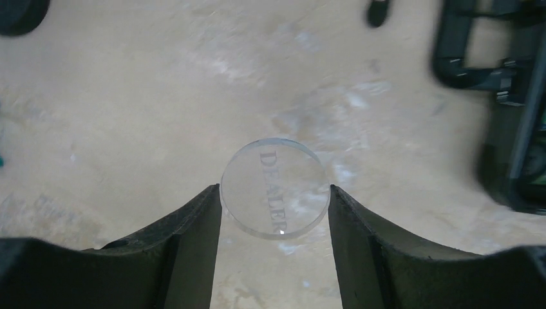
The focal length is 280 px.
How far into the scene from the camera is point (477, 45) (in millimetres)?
243

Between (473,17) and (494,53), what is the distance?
4.2cm

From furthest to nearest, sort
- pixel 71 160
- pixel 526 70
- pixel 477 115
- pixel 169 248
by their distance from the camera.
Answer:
1. pixel 71 160
2. pixel 477 115
3. pixel 526 70
4. pixel 169 248

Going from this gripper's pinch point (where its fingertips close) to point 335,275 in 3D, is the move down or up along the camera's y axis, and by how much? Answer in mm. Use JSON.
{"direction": "down", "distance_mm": 102}

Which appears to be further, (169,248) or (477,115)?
(477,115)

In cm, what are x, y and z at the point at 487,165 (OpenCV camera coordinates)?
(18.7, 0.6, 24.7)

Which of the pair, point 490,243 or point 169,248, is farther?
point 490,243

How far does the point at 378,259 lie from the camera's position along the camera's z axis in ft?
0.238

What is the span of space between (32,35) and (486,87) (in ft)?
1.428

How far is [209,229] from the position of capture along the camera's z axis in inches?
4.35

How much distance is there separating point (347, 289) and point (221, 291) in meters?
0.259

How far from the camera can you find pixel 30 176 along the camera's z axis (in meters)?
0.322

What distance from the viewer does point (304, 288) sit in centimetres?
31.1

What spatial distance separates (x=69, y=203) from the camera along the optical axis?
0.323 metres

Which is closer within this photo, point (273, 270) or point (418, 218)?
point (418, 218)

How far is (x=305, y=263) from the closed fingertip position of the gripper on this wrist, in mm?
183

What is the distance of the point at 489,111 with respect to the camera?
0.256m

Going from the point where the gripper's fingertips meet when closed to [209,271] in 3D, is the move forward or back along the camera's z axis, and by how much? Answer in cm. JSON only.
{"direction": "back", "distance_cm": 3.6}

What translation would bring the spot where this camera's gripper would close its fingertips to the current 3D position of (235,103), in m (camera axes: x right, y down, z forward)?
(-0.041, -0.081, 0.132)

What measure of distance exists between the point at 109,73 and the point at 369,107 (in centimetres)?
26.7

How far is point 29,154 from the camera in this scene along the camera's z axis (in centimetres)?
31.7

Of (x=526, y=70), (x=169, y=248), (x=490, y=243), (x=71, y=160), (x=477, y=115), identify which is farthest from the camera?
(x=71, y=160)

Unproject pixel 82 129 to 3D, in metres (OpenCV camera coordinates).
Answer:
(-0.214, -0.032, 0.303)

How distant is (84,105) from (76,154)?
5.7 centimetres

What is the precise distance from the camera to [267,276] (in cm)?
31.3

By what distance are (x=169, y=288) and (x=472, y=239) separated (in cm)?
31.1

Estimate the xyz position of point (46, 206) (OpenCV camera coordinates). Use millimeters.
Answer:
(-275, 58, 328)
